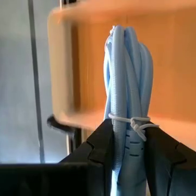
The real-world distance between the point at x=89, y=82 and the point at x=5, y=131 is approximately 95.4 in.
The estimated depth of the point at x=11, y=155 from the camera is 95.1 in.
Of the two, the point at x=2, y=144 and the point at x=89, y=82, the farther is the point at x=2, y=144.
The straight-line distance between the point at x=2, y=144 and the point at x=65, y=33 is 102.5 in.
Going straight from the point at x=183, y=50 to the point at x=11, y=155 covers 104.2 in.
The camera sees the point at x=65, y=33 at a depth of 13.1 in.
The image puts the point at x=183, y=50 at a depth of 9.5 in.
